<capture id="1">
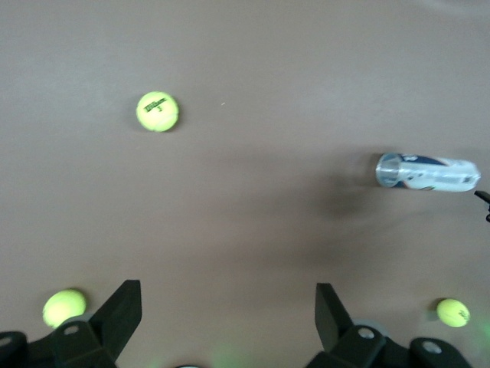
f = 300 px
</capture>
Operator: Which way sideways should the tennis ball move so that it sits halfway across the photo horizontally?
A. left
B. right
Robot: B
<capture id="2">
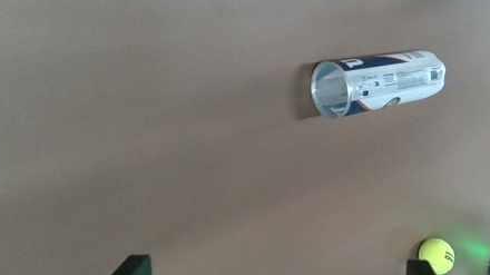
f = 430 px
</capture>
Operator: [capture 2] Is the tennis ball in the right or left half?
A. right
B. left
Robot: A
